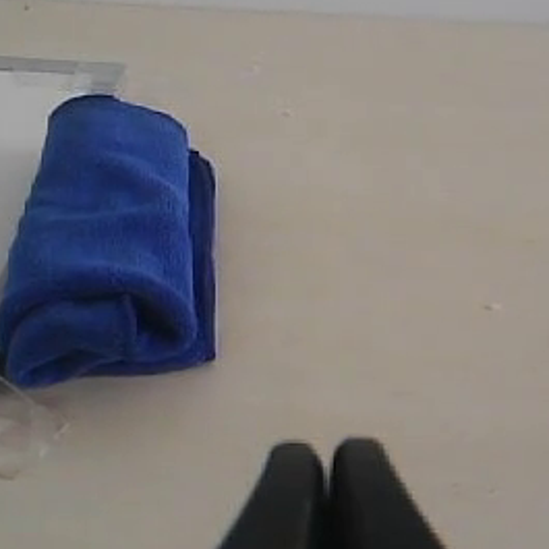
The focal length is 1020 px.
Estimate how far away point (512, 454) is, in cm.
36.1
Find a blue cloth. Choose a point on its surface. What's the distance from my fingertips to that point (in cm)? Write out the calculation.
Where the fingertips would meet: pixel (332, 512), depth ≈ 12.0 cm
Blue cloth: pixel (112, 268), depth ≈ 37.1 cm
Forward = object depth − fingertip depth = 37.1 − 12.0 = 25.1 cm
Right of the fingertips ≈ -8.1 cm
Down from the fingertips ≈ -2.2 cm
Total distance = √(forward² + right² + down²) = √(25.1² + (-8.1)² + (-2.2)²) = 26.5 cm
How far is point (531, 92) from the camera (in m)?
0.590
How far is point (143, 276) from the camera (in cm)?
37.4
